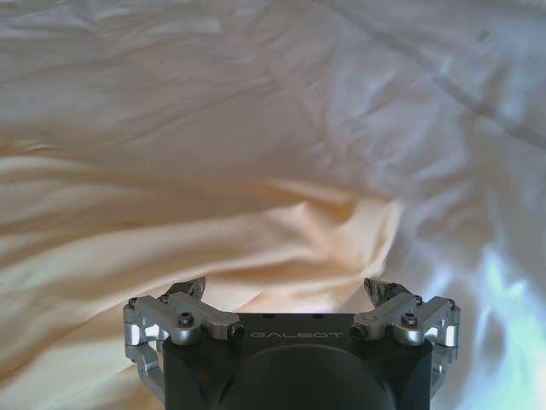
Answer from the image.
The point at (111, 348) sits 0.244 m from the camera.
As far as I can tell, the point at (263, 304) is 0.264 m from the camera.
The point at (117, 295) sits 0.265 m from the camera.
In camera coordinates, the point at (113, 295) has a depth of 0.265 m.
A string stretched from the point at (484, 293) to the point at (263, 304) would measure 0.178 m.
